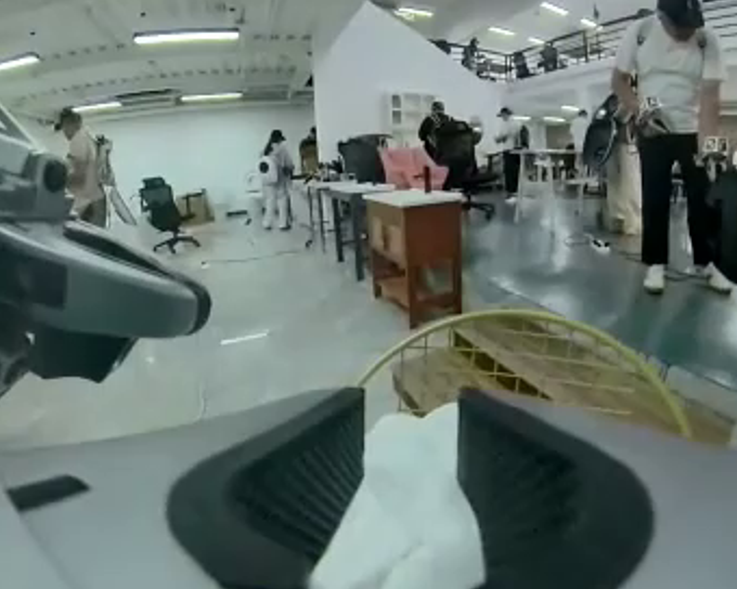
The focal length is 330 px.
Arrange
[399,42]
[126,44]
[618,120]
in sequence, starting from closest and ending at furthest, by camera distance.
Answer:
[618,120]
[126,44]
[399,42]

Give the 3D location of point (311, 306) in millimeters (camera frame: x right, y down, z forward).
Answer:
(-422, 92, 2440)

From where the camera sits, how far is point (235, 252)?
160.49 inches

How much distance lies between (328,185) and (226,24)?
8.298ft

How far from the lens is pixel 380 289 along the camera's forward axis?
8.017 feet

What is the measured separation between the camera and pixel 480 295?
1.820 meters

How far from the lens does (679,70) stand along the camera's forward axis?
87.0 cm

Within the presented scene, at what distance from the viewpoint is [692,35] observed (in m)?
0.740

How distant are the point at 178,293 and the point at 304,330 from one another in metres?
2.008

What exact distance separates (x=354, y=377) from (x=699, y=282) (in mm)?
2015

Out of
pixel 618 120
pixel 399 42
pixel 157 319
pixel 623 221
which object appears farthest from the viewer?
pixel 399 42

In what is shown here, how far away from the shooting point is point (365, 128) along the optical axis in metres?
4.644

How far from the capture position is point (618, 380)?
1004 millimetres

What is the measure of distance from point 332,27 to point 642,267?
4.114m

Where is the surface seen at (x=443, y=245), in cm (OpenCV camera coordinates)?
(43.4, -27.9, 185.8)

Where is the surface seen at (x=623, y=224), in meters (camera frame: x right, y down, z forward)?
(2.207, -0.537, 2.300)

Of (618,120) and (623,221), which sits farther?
(623,221)

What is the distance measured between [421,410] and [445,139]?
3303 millimetres

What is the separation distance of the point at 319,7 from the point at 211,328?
11.824 feet

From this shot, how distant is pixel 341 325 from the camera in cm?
210.7

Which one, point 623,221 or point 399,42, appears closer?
point 623,221

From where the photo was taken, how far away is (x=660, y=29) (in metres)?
0.845

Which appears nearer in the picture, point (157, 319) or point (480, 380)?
point (157, 319)
